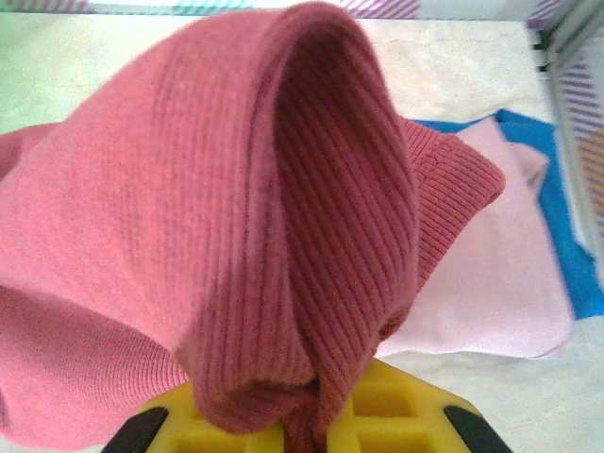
Prompt: From this vantage point, how far off is the spot at pixel 417,310?
Response: 10.1 inches

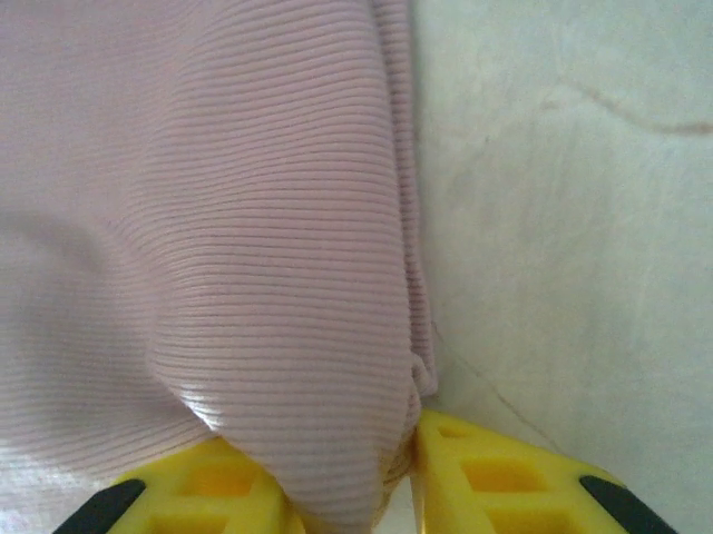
Prompt: From this vantage point, how far off is the spot at pixel 187,369?
Response: 3.0 inches

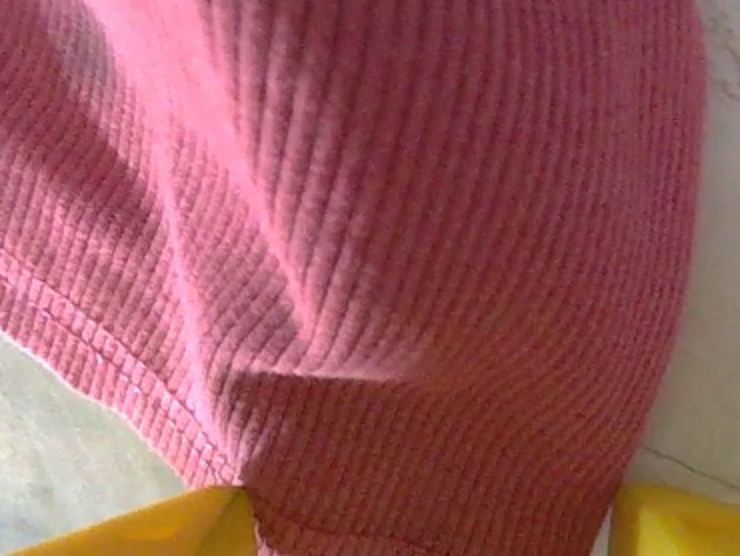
Prompt: From this vantage point, how far off is the spot at pixel 311,379?
Response: 3.4 inches

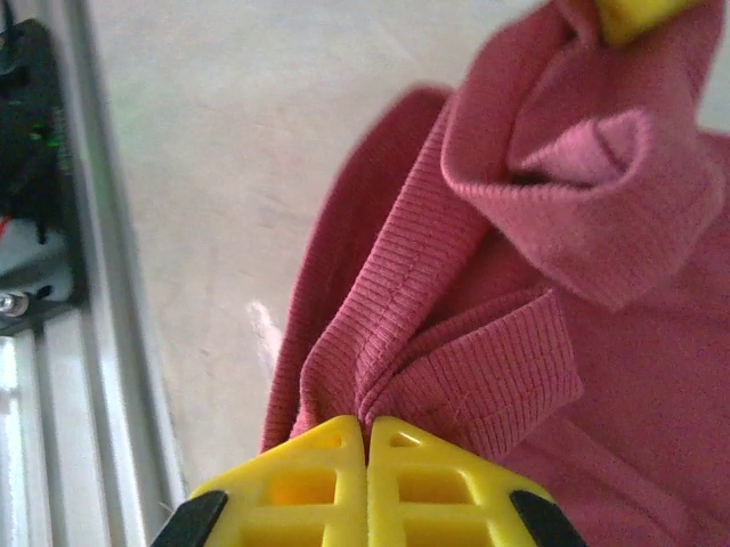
Prompt: From this vantage point, how far off is the spot at pixel 162,100?
Response: 9.9 inches

